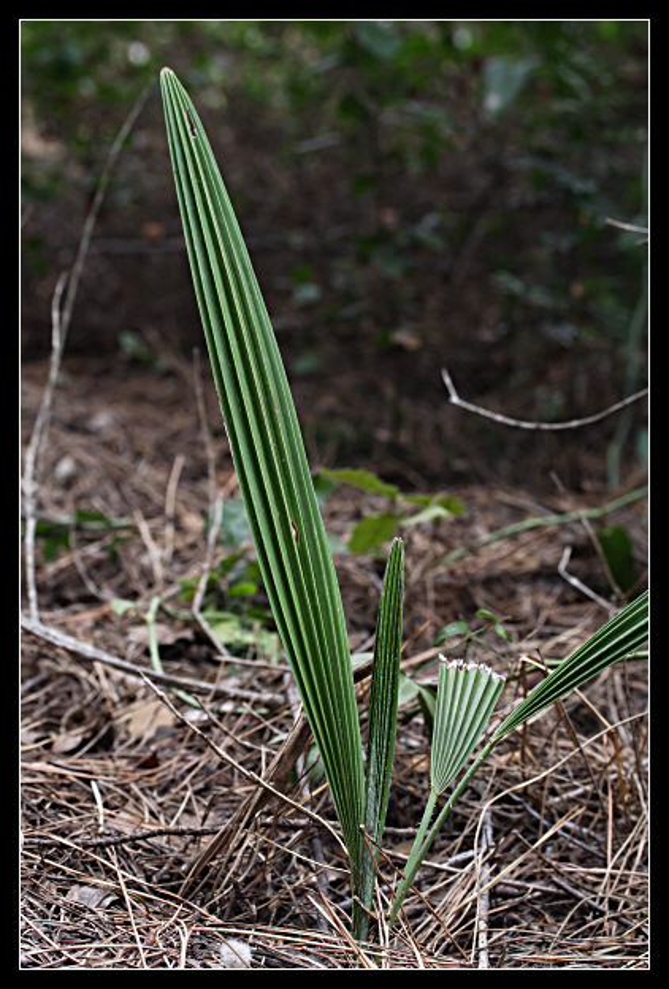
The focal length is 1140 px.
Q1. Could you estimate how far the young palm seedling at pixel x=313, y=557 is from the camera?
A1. 55.6 centimeters.

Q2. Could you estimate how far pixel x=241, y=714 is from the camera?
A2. 75.5 centimeters.

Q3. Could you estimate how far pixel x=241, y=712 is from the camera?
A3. 75.6 centimeters.

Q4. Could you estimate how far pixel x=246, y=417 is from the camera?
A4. 55.4 centimeters.

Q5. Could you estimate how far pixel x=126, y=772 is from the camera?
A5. 72.6 centimeters.

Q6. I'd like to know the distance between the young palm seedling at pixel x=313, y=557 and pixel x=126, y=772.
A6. 25.5 centimeters.

